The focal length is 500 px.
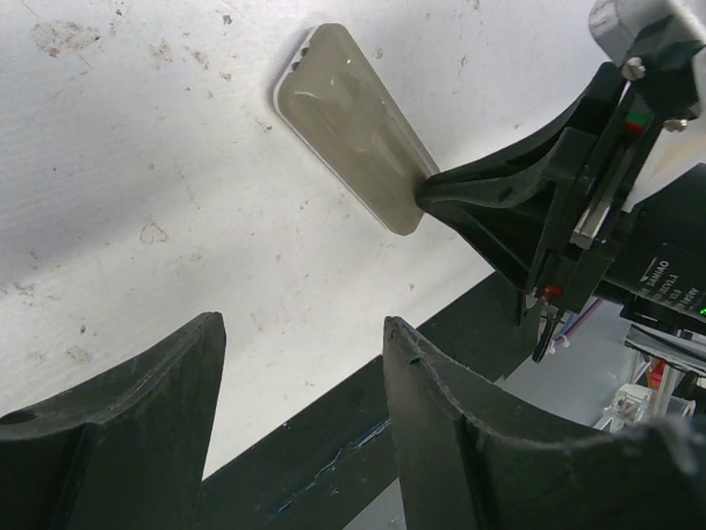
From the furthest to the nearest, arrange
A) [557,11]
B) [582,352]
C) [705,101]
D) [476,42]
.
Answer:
[582,352] → [557,11] → [476,42] → [705,101]

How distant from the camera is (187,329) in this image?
12.3 centimetres

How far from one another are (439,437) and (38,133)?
0.561ft

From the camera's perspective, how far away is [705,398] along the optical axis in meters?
1.352

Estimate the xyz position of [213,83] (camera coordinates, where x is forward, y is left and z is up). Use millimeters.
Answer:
(211, 60, 78)

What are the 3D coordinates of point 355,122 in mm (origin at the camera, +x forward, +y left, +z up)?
(248, -1, 70)

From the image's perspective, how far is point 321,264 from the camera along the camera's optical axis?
0.944ft

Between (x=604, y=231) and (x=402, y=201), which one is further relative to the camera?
(x=402, y=201)

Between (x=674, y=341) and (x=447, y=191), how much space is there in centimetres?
69.1

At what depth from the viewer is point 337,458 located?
35.2 cm

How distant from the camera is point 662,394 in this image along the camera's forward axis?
129.8cm

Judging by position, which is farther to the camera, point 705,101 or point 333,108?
point 333,108

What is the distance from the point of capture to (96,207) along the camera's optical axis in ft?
0.626

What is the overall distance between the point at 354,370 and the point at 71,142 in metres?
0.224

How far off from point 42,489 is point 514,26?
0.384 metres

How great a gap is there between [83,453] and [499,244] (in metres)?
0.226

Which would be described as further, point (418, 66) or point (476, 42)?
point (476, 42)

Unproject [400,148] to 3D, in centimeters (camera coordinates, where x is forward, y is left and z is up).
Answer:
(27.3, -2.5, 6.3)

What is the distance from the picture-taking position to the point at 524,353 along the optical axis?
1.736 ft

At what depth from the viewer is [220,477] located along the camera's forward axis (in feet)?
0.920

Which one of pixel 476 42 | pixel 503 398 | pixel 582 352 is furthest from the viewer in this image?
pixel 582 352

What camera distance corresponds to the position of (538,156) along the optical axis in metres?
0.229

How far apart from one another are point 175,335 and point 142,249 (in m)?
0.105
